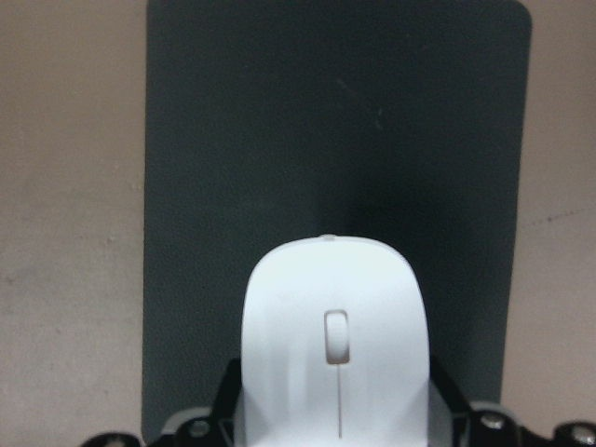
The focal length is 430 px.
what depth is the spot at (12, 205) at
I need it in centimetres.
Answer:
19.1 cm.
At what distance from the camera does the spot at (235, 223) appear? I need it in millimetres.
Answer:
191 mm.
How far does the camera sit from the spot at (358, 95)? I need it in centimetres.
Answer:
18.7 cm.
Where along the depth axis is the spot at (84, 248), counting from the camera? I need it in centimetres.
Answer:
19.3 cm.
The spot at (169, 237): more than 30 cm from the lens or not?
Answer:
No.
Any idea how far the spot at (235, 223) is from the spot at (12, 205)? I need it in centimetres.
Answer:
10.0 cm.
